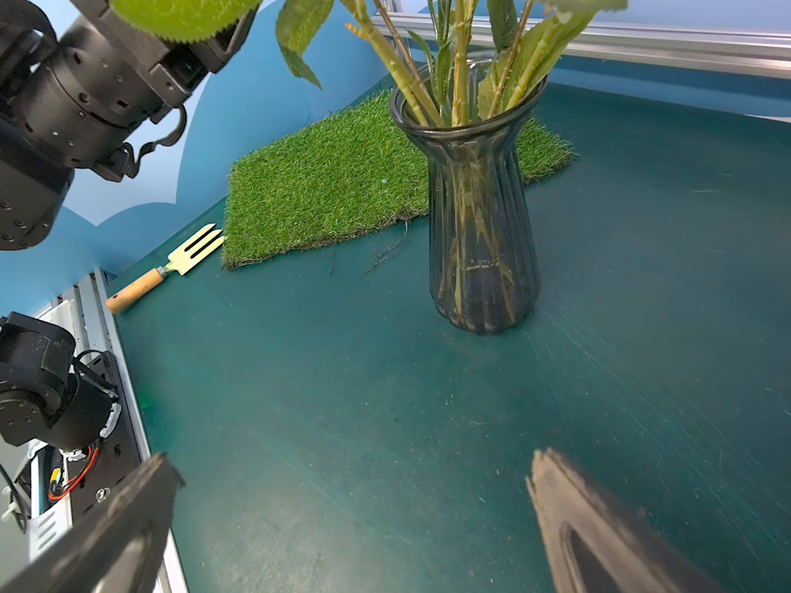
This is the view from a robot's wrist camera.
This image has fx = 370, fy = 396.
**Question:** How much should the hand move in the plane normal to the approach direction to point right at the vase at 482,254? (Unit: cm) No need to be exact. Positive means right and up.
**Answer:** (11, -4)

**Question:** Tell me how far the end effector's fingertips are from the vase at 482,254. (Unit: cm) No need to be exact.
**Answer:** 25

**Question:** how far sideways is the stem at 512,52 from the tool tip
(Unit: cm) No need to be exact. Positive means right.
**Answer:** 11

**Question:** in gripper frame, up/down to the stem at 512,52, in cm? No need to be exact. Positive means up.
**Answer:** 10

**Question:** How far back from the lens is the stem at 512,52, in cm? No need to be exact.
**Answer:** 25

